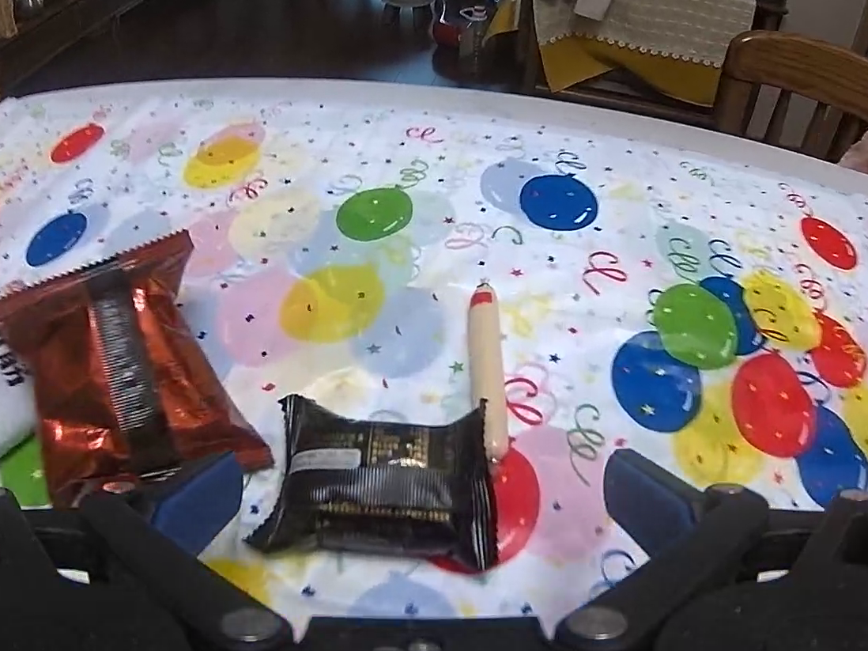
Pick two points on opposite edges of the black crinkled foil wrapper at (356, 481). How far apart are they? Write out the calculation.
Actual size ≈ 6.6 cm
Edge pixels: (282, 477), (492, 489)
Size in pixels = √((492 - 282)² + (489 - 477)²) = 210 px
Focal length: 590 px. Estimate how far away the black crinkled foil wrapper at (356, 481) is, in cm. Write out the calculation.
Distance = focal length · actual size / size in pixels = 590 · 6.6 / 210 = 18.5 cm
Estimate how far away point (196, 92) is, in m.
0.40
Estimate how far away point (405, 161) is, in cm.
32.9
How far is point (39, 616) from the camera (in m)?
0.05
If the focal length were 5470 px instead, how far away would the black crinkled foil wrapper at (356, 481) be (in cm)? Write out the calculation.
Distance = focal length · actual size / size in pixels = 5470 · 6.6 / 210 = 171.9 cm
